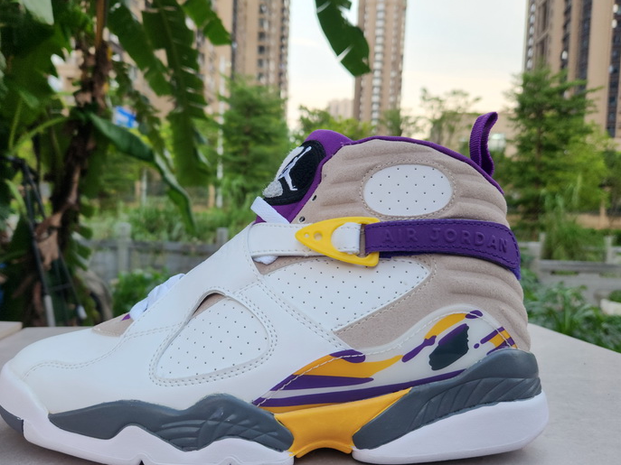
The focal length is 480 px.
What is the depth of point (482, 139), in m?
0.264
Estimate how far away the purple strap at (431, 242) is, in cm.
26.3
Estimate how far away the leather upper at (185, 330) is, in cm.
26.7
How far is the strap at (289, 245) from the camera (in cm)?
24.6
